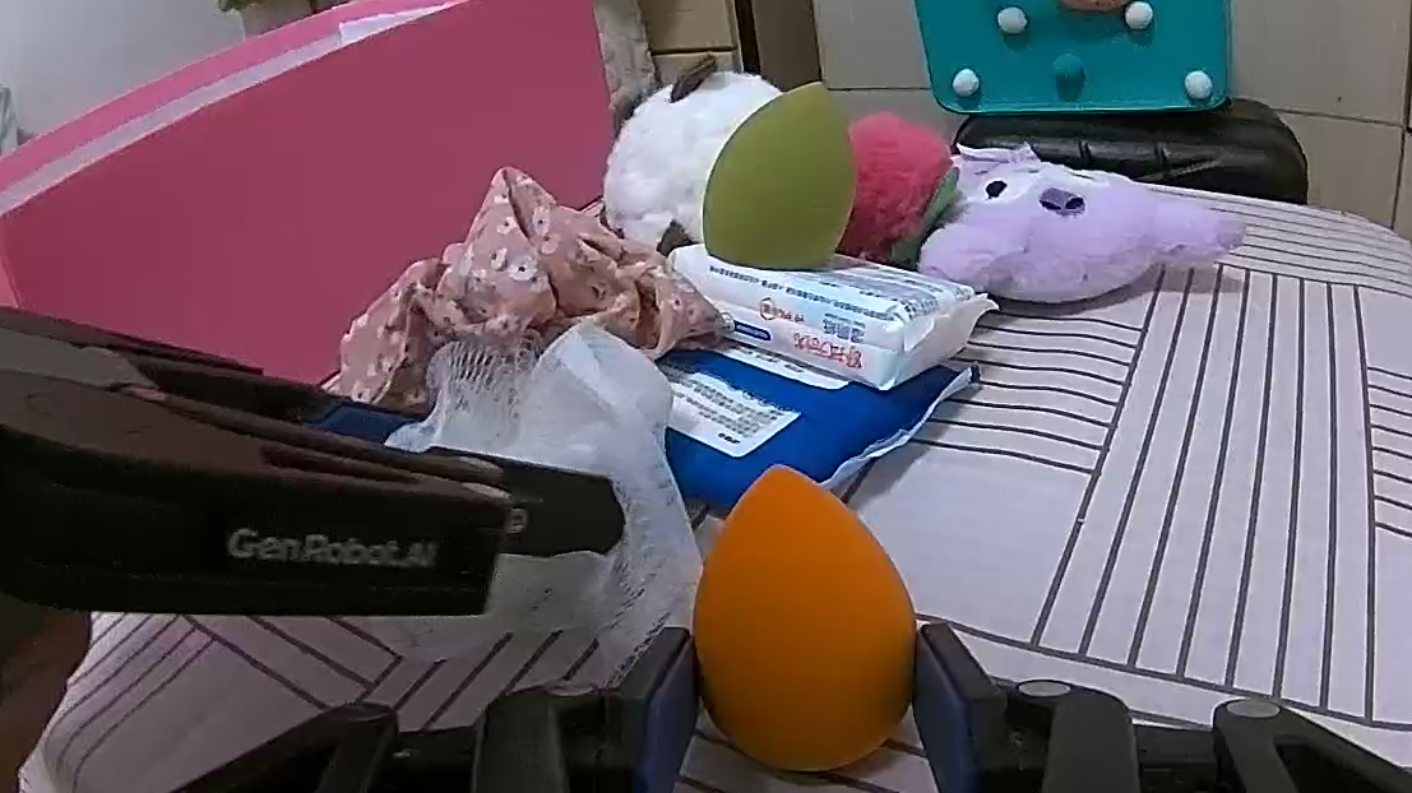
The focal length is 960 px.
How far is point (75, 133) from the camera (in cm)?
34.8
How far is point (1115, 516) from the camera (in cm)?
21.3
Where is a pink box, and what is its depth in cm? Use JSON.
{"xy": [232, 207], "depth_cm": 26.2}
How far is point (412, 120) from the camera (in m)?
0.321
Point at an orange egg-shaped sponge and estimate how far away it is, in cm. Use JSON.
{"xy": [806, 626], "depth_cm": 13.8}
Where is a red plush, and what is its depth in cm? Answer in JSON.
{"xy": [898, 161], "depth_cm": 28.2}
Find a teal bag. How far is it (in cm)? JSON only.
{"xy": [1089, 5], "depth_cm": 77.1}
